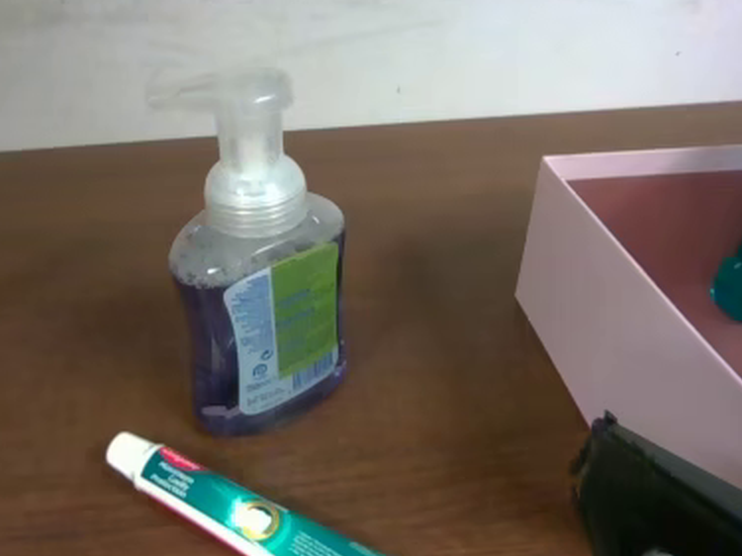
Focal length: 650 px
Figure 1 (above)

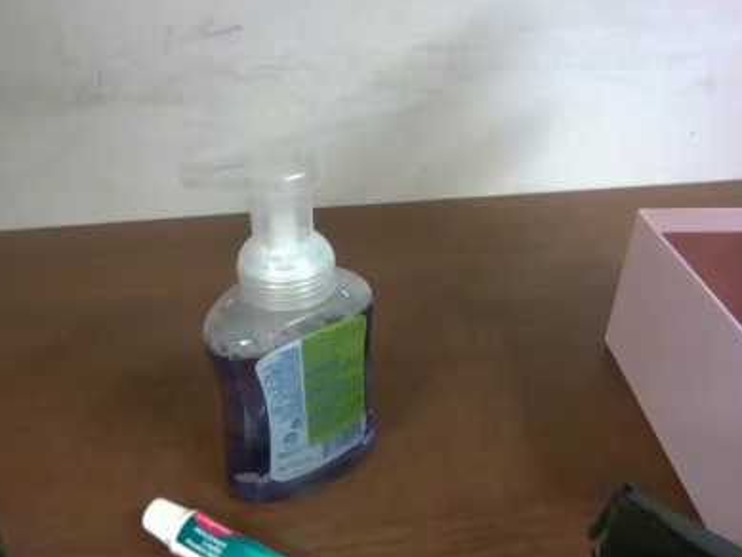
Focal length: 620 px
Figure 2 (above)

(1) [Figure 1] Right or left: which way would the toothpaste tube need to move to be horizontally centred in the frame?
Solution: right
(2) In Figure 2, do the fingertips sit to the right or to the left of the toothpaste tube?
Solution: right
